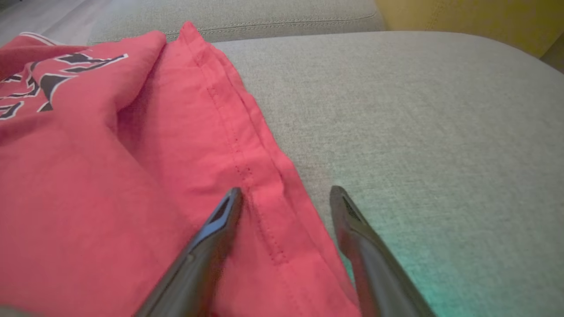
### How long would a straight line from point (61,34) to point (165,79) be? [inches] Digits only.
64.8

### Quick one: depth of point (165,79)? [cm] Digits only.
20.1

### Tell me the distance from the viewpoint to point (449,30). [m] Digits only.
0.342

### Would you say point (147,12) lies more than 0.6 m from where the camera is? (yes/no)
no

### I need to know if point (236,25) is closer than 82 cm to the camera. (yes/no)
yes

